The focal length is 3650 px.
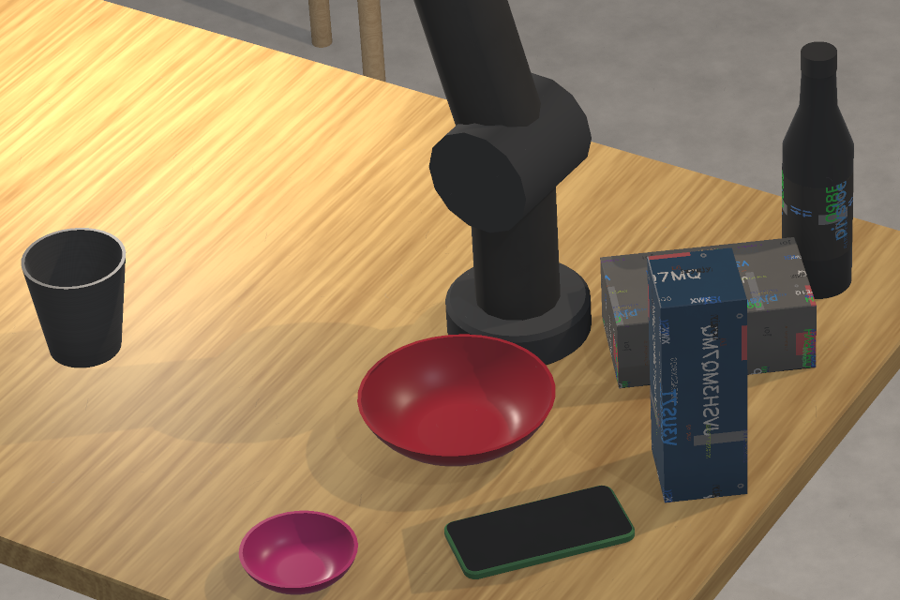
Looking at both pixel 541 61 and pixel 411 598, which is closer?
pixel 411 598

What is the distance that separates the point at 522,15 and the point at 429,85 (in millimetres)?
211

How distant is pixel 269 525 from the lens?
2.877 meters

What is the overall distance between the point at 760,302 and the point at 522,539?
30.6cm

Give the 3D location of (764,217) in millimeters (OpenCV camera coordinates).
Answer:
(277, -73, 3218)

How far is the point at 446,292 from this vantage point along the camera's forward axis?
3.152 metres

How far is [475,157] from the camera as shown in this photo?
9.678ft

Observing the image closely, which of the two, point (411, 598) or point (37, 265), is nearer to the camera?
point (411, 598)

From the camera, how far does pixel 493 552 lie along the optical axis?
9.370 ft

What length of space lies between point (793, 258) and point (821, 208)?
0.159 ft

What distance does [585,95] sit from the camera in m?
4.862

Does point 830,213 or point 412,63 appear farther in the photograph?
point 412,63

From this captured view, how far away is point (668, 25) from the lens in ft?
16.373

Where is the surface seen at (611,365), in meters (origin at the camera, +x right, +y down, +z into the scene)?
(0.135, 0.055, 3.056)

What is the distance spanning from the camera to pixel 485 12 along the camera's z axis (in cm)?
291.0

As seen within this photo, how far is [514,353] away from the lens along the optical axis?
3.018 meters

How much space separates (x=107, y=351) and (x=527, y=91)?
17.03 inches
